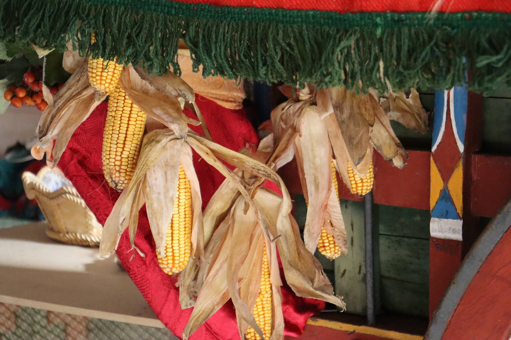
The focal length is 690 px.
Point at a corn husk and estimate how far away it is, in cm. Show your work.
Location: (311, 162)
Edge pixels: (297, 93), (343, 252)
Size in pixels = √((343 − 297)² + (252 − 93)²) = 166 px
Real size ≈ 21.2 cm
Distance = focal length × real size / size in pixels = 690 × 21.2 / 166 = 88.1 cm
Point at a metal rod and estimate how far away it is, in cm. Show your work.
Location: (369, 258)
Edge pixels: (368, 193), (371, 324)
Size in pixels = √((371 − 368)² + (324 − 193)²) = 131 px
Real size ≈ 19.8 cm
Distance = focal length × real size / size in pixels = 690 × 19.8 / 131 = 104.3 cm
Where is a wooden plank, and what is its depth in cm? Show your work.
Location: (352, 260)
Edge pixels: (352, 200), (352, 313)
Size in pixels = 313 − 200 = 113 px
Real size ≈ 17.8 cm
Distance = focal length × real size / size in pixels = 690 × 17.8 / 113 = 108.7 cm
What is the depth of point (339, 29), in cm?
68.9
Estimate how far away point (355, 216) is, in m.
1.062
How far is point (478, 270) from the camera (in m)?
0.770
